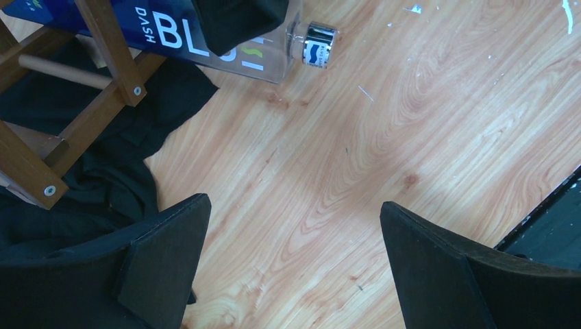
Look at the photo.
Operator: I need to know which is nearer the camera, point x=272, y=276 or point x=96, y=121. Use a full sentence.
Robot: Measured from the camera, the closer of point x=272, y=276 and point x=96, y=121 is point x=96, y=121.
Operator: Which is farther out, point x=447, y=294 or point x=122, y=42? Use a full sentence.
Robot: In this photo, of point x=447, y=294 and point x=122, y=42, the more distant one is point x=122, y=42.
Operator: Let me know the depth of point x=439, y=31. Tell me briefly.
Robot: The picture puts point x=439, y=31 at a depth of 29.2 centimeters.
